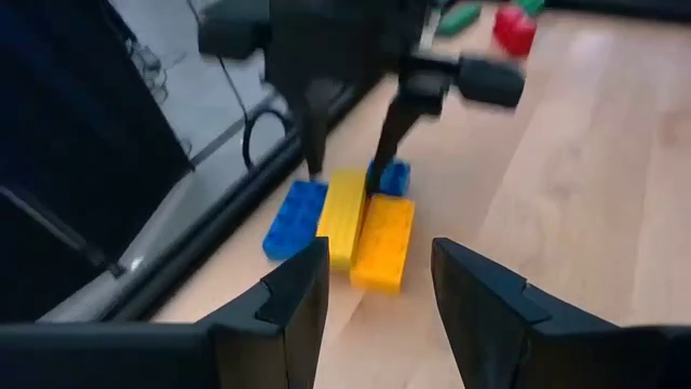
How far is the point at 194,184 from me, looking through this camera, in m? Tell me briefly. -> About 1.513 meters.
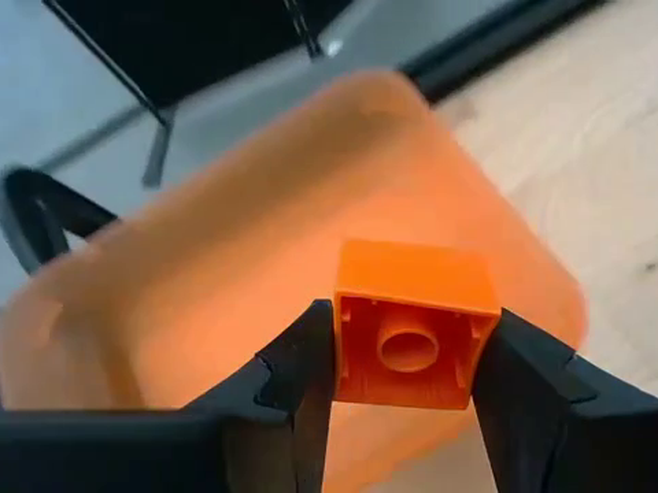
How far is the point at 124,273 from me, looking through this camera, in m? Tell me briefly. -> About 0.203 meters.
